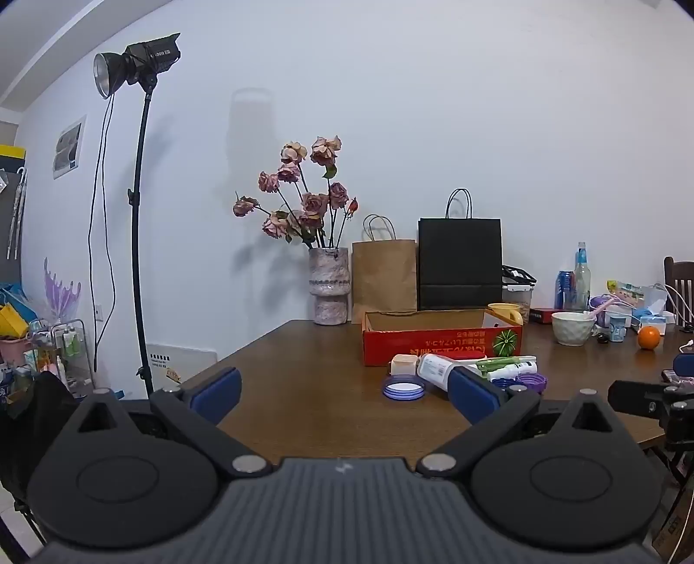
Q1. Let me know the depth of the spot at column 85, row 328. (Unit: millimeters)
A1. Approximately 1365 millimeters.

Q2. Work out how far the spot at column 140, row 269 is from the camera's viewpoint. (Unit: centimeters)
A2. Around 124.7 centimeters.

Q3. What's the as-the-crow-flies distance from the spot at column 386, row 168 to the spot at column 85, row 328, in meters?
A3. That's roughly 1.729 meters.

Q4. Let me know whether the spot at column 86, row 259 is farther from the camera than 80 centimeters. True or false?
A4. True.

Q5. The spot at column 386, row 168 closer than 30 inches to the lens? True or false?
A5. False.

